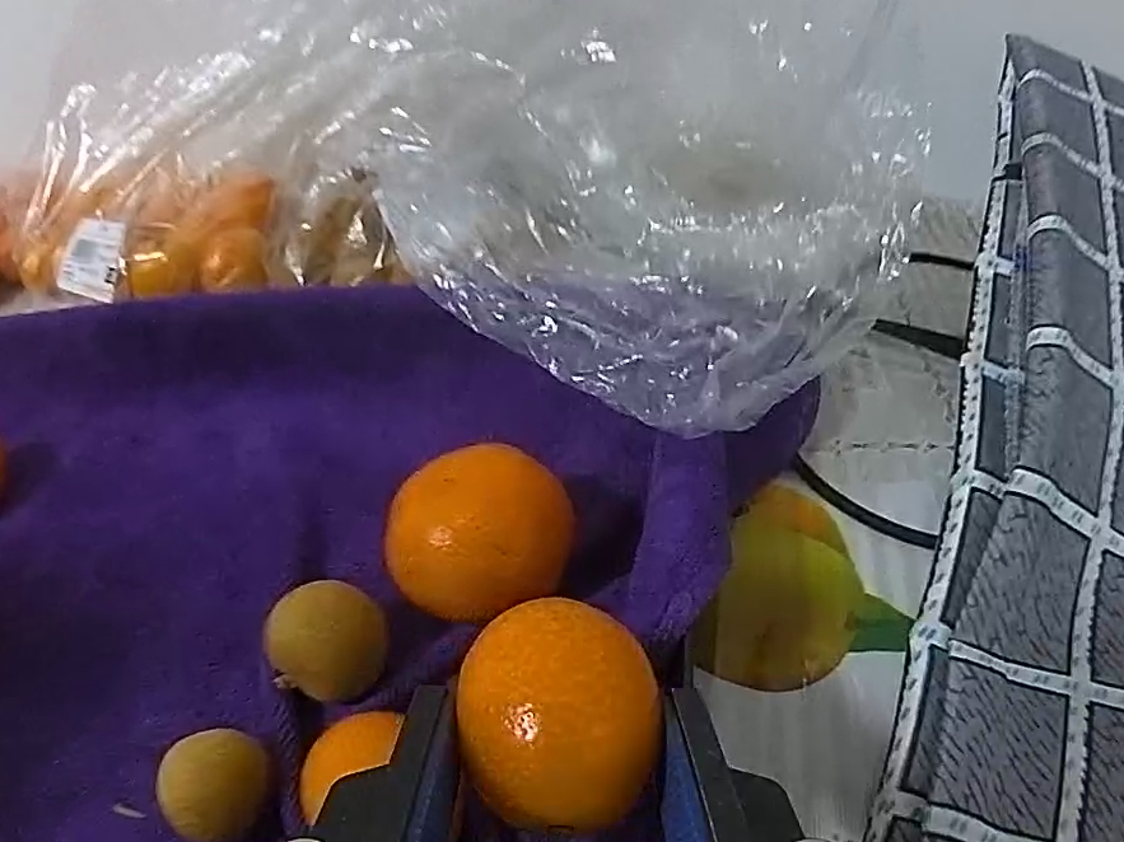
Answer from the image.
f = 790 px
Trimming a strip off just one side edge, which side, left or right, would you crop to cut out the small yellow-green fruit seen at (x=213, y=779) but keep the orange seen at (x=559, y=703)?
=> left
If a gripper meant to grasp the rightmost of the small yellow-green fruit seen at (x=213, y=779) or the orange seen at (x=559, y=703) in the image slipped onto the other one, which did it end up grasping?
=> the small yellow-green fruit
